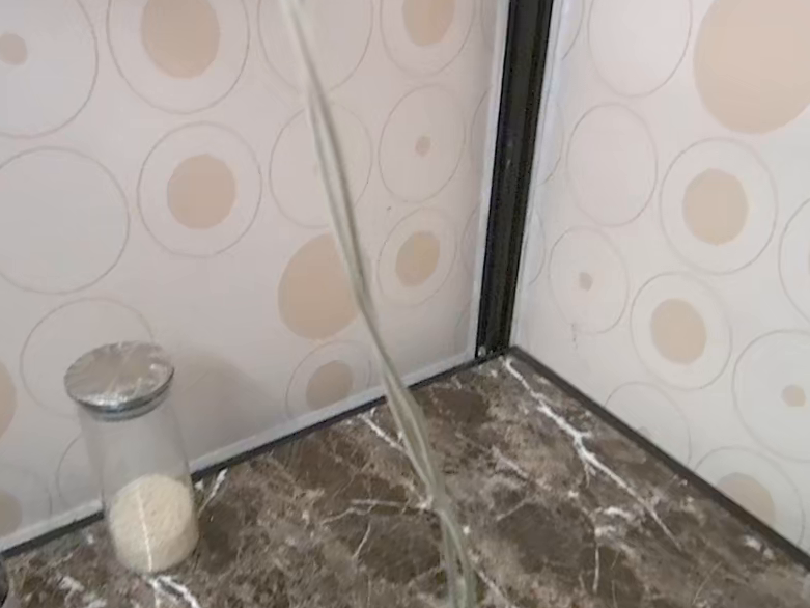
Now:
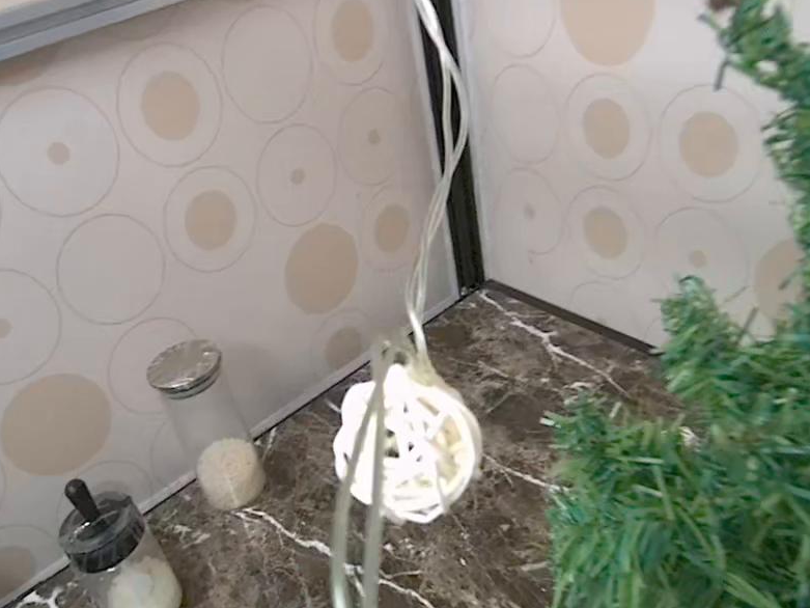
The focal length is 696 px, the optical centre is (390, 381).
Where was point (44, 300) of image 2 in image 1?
out of view
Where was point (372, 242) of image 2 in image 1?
[392, 269]
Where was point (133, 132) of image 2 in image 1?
[122, 51]
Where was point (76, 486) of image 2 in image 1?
out of view
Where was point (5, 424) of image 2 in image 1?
out of view
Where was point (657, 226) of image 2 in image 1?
[749, 342]
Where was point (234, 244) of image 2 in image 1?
[225, 230]
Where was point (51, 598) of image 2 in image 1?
out of view
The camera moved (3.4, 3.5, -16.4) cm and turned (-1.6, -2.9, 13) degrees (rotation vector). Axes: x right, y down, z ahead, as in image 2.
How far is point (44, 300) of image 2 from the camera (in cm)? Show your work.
Same point in image 1: out of view, so can't triangulate
Depth by eye: about 65.5 cm
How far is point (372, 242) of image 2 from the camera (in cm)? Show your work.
Same point in image 1: (392, 269)
Lens distortion: small, but non-square pixels can throw off triangulation
Depth by eye: about 88.7 cm
